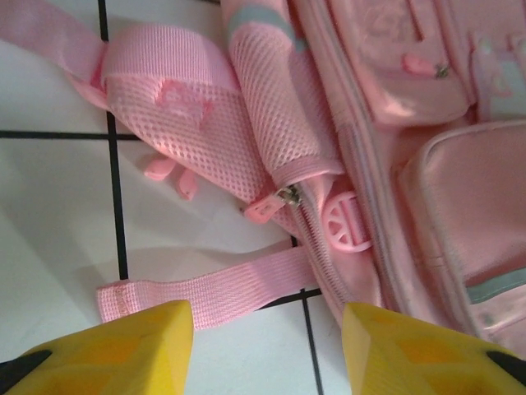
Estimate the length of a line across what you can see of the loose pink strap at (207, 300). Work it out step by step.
Real span ≈ 2.5 cm
Edges: (203, 276), (213, 326)
Apparent span = √((213 − 203)² + (326 − 276)²) = 51 px
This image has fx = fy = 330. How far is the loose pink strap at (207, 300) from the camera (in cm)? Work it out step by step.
Depth = focal length × real span / apparent span = 330 × 2.5 / 51 = 16.2 cm
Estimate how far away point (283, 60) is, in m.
0.176
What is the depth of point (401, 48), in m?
0.221
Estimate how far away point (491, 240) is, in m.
0.189
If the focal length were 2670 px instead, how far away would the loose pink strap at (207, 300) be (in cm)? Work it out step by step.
Depth = focal length × real span / apparent span = 2670 × 2.5 / 51 = 130.9 cm
